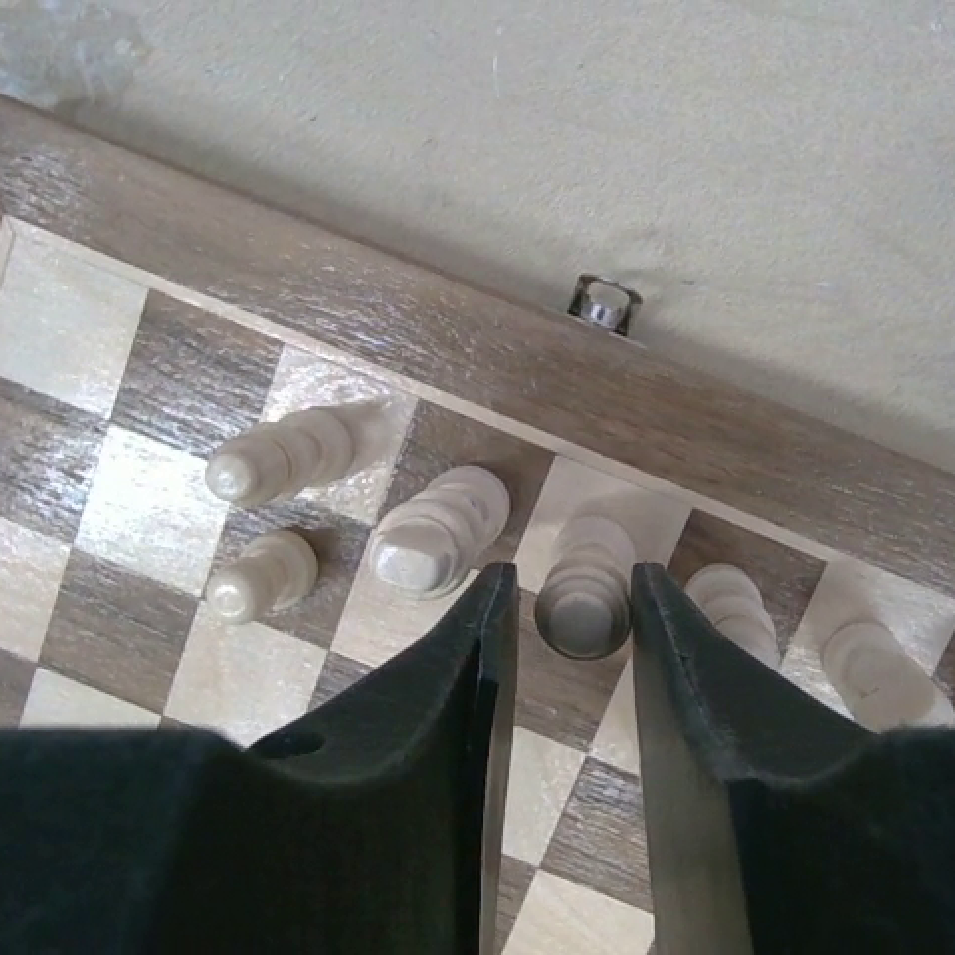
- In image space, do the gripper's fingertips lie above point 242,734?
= yes
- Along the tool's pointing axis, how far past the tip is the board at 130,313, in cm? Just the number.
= 6.0
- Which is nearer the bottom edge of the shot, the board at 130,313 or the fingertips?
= the fingertips
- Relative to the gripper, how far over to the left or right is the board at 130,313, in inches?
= left 3.7
